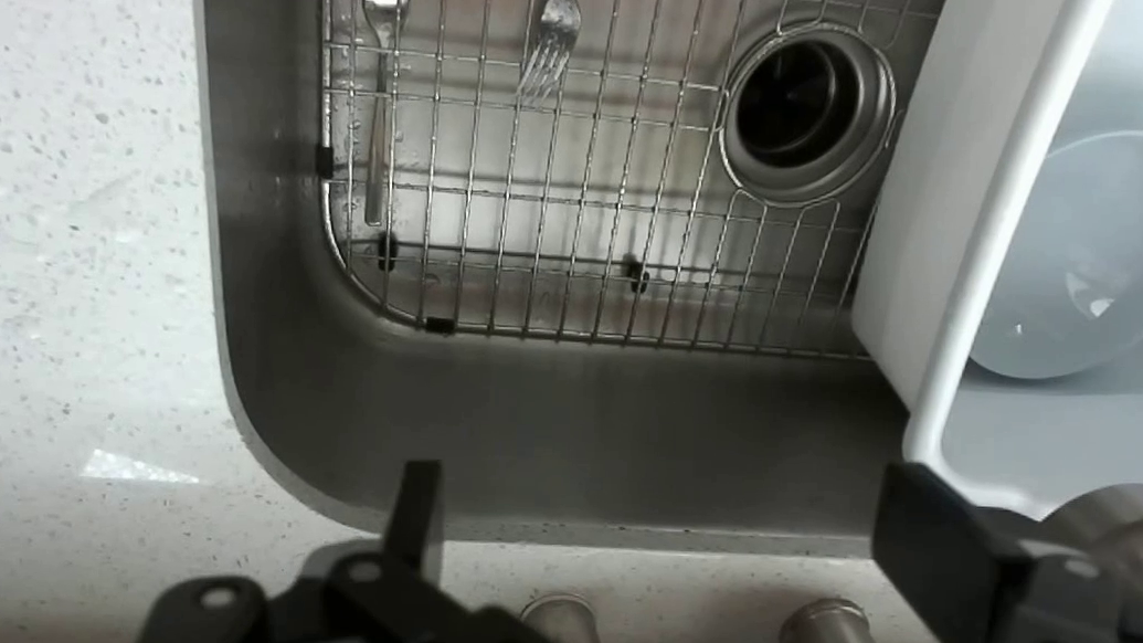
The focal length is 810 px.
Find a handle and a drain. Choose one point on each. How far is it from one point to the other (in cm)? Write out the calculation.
Handle: at (379, 167), depth ~ 55.0 cm
Drain: at (811, 86), depth ~ 57.5 cm
Offset across the image ~ 30.9 cm
Depth offset = 57.5 - 55.0 = 2.5 cm
Total distance = sqrt(offset across the image**2 + depth offset**2) = sqrt(30.9**2 + 2.5**2) = 31.0 cm
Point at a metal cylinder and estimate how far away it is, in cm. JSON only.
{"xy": [825, 633], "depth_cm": 47.7}
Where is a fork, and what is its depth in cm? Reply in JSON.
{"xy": [546, 75], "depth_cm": 52.5}
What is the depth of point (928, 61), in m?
0.514
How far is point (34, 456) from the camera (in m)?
0.388
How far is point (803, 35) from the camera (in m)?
0.529
